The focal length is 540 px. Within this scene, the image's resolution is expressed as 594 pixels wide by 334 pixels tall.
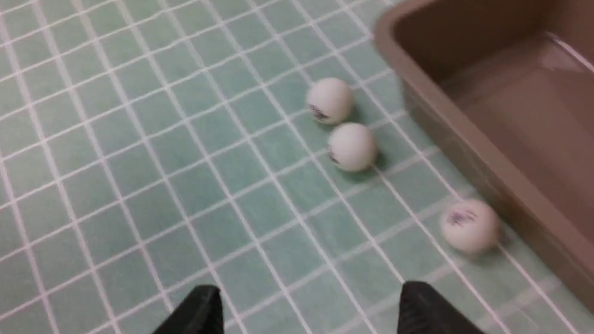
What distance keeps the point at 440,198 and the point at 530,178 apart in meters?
0.077

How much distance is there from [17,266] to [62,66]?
0.212 meters

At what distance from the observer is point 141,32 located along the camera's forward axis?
1.851ft

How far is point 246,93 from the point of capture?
513 mm

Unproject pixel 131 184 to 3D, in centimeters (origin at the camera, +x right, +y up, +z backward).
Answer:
(-14.2, -1.5, -46.5)

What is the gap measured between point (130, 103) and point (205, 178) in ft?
0.379

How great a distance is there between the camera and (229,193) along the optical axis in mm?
455

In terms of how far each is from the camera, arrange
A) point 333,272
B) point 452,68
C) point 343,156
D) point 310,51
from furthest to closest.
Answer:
1. point 310,51
2. point 452,68
3. point 343,156
4. point 333,272

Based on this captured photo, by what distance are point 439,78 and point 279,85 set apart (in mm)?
145

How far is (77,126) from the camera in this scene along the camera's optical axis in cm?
50.2

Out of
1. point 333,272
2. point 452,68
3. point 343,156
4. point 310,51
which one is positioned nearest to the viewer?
point 333,272

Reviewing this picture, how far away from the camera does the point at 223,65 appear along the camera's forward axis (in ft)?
1.752

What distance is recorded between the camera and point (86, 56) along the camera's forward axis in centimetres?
55.1

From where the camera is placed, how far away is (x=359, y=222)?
0.435 m

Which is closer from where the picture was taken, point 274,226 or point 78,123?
point 274,226

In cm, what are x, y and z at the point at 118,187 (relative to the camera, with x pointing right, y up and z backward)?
(-15.2, -1.8, -46.4)

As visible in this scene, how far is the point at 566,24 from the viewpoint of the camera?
0.493 meters

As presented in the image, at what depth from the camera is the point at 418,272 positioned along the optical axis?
1.343 ft

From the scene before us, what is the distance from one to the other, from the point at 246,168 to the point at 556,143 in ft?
0.867

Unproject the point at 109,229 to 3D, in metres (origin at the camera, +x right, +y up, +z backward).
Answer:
(-0.153, -0.051, -0.443)

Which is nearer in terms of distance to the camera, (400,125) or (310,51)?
(400,125)

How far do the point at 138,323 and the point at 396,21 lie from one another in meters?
0.295

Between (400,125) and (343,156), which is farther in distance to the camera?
(400,125)
